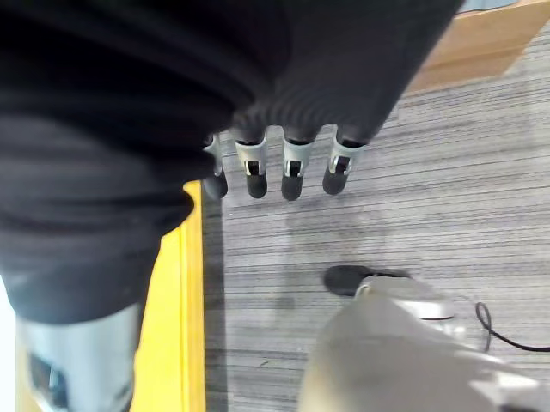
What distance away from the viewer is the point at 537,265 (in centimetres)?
54.6

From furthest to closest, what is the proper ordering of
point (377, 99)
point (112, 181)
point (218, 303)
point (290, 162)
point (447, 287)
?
point (218, 303) > point (447, 287) > point (290, 162) > point (377, 99) > point (112, 181)

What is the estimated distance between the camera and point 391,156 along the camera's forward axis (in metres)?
0.606

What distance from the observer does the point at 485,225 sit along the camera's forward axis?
56.9 cm

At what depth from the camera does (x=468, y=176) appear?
57.6 cm

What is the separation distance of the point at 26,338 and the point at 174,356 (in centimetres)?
48.8

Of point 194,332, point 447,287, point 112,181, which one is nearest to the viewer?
point 112,181

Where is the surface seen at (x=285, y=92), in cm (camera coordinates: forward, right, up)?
(6.9, 0.6, 3.2)

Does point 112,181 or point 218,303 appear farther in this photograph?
point 218,303

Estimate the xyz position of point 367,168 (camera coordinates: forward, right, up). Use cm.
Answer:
(61.4, 23.7, 11.4)

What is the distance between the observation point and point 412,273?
23.75 inches

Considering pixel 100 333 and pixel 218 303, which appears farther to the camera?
pixel 218 303

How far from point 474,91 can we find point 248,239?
0.584 m

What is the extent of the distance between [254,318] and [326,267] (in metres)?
0.216

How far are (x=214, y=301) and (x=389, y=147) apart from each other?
55.5cm

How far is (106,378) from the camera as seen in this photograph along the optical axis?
2.37 inches

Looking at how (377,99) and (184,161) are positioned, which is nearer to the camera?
(184,161)

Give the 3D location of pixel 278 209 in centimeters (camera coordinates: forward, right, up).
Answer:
(64.6, 4.0, 2.4)

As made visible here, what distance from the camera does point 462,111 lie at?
1.897ft

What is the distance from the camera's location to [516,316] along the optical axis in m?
0.548

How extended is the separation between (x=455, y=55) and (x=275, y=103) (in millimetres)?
623

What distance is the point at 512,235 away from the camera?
557 mm

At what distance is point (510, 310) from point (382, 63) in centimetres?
71.9
